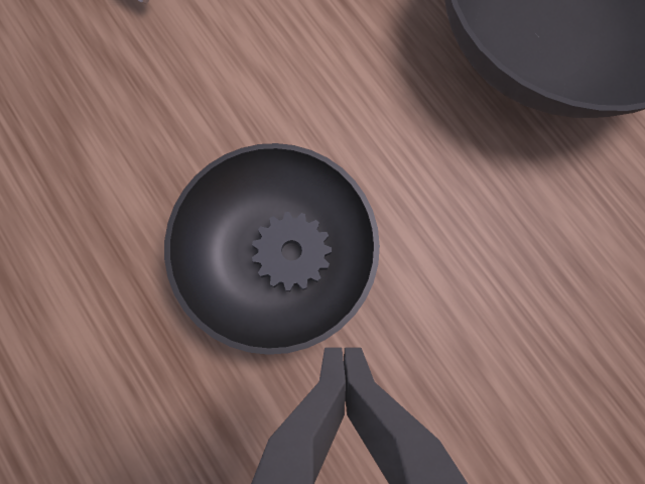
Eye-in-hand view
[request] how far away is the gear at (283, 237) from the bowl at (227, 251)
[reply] It's about 34 mm.
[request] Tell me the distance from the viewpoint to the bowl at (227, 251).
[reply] 241 mm.
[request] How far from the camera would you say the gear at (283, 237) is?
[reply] Looks like 236 mm.
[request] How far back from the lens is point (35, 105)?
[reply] Roughly 257 mm.
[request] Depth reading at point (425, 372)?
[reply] Estimated at 238 mm.
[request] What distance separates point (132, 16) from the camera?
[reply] Close to 273 mm.
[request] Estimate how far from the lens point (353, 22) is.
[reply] 281 mm.
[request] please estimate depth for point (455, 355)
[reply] Somewhere near 241 mm.
